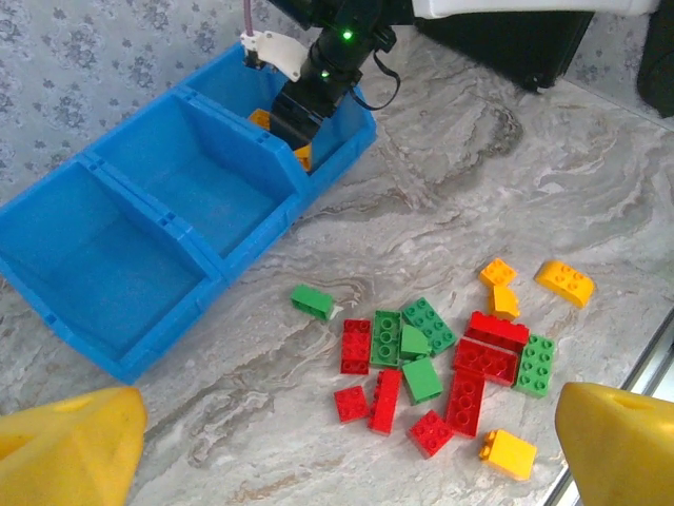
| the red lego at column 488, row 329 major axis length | 6.5 centimeters |
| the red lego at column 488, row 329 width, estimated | 3.2 centimeters |
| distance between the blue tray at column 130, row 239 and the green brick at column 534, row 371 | 54.0 centimeters |
